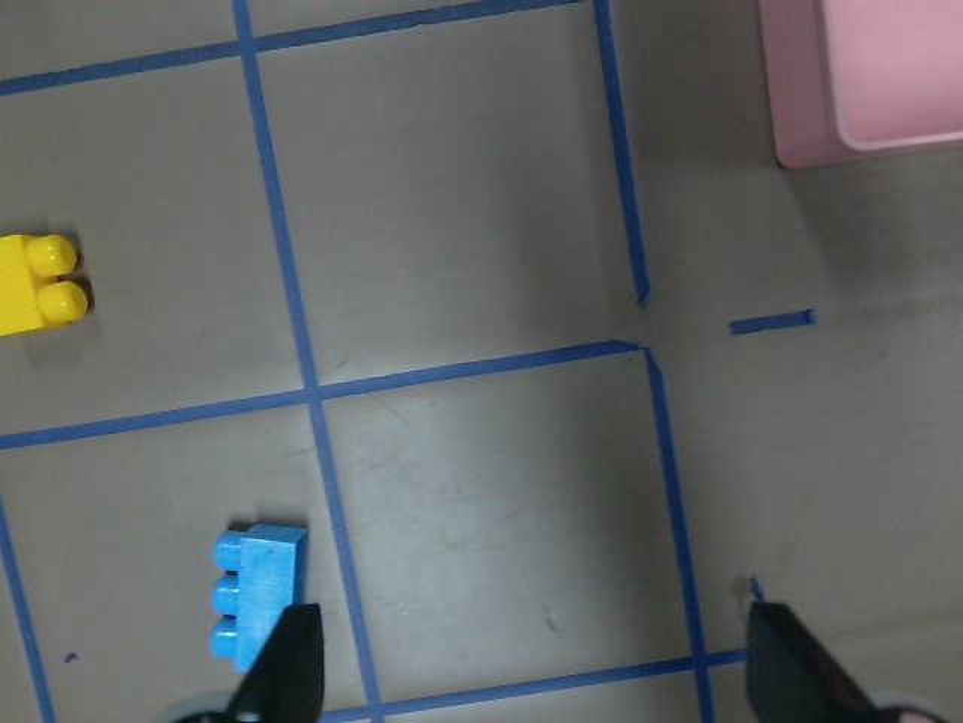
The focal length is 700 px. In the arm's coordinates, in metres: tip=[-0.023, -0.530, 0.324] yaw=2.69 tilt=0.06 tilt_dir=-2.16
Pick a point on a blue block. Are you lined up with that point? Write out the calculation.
Blue block: pixel (262, 558)
Where the gripper would land: (503, 422)
Offset right in the image ≈ -0.165 m
Offset up in the image ≈ -0.084 m
Image right, in the arm's axes = (cos(yaw), sin(yaw)) = (cos(2.69), sin(2.69)) = (-0.900, 0.436)
Image up, in the arm's axes = (-sin(yaw), cos(yaw)) = (-0.436, -0.900)
Move = offset right · image right + offset up · image up = -0.165 · (-0.900, 0.436) + (-0.084) · (-0.436, -0.900) = (0.185, 0.004) m
New position = tip + move = (-0.023, -0.530) + (0.185, 0.004) = (0.162, -0.526) m
Length of the move = √(0.185² + 0.004²) = 0.185 m
Lined up (within 0.02 m)? 0.185 ≥ 0.02, so no
